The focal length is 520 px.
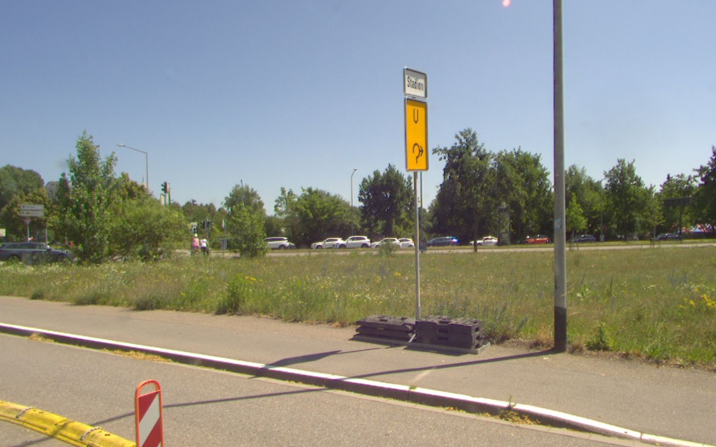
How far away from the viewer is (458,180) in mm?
44732

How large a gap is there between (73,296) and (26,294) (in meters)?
2.28

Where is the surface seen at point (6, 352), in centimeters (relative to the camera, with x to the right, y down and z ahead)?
(-502, 178, 763)

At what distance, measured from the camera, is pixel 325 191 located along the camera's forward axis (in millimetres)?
73421

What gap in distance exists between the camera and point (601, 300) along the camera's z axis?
9.76 meters

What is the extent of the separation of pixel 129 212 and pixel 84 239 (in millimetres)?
2309

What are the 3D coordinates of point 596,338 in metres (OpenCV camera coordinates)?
(3.10, 1.44, 6.54)

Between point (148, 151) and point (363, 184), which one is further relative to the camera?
point (363, 184)

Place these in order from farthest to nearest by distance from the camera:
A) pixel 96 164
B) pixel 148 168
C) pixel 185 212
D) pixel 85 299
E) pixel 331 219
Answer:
pixel 331 219
pixel 148 168
pixel 185 212
pixel 96 164
pixel 85 299

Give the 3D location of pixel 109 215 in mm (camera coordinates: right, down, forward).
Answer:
(-11777, -349, 25318)

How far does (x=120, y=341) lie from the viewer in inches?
308

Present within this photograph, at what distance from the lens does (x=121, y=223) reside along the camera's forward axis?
86.6 feet

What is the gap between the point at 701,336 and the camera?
6670 millimetres

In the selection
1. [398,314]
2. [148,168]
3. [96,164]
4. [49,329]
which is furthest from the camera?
[148,168]

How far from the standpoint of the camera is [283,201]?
71.8 meters

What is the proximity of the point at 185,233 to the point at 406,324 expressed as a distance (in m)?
23.7

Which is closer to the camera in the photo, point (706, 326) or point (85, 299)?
point (706, 326)

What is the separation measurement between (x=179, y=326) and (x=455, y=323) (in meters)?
4.78

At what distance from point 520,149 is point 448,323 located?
233 ft

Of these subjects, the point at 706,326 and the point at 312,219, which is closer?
the point at 706,326

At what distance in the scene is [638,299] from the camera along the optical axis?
1037 centimetres

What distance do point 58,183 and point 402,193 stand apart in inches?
1937

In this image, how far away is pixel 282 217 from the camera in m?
72.9
